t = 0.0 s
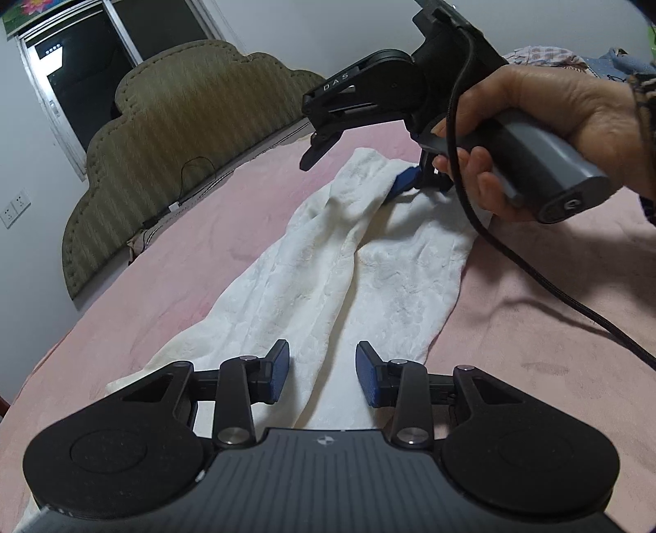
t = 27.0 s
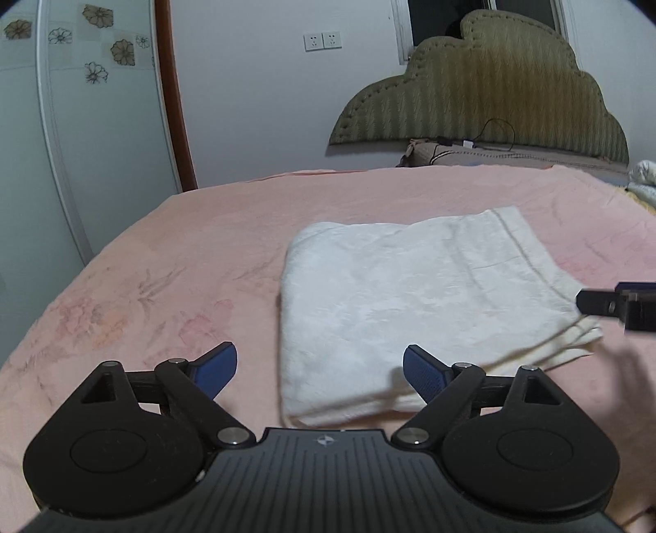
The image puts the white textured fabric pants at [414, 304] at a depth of 8 inches.
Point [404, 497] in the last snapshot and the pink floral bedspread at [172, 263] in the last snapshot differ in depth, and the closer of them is point [404, 497] in the last snapshot.
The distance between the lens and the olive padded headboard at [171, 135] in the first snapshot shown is 51 inches.
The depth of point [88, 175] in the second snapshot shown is 29 inches.
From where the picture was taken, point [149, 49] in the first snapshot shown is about 45 inches away.
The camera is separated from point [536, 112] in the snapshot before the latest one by 5 inches.
